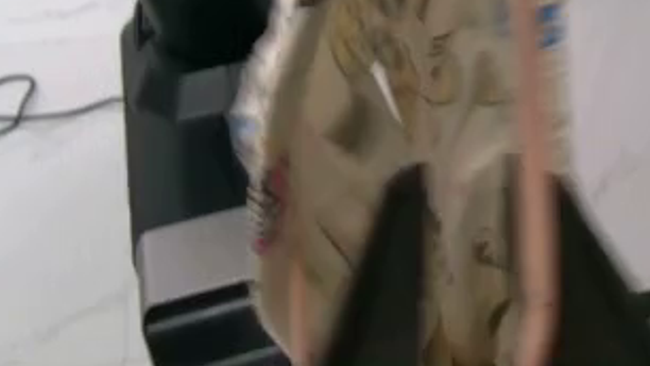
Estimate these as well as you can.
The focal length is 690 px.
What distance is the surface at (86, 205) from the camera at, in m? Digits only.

1.306

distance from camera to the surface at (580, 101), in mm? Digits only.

1447

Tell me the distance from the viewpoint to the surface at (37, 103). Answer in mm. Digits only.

1459

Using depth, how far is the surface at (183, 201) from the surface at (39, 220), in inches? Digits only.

37.9

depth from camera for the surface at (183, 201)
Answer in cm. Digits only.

42.7

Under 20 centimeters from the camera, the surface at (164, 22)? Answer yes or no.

No.

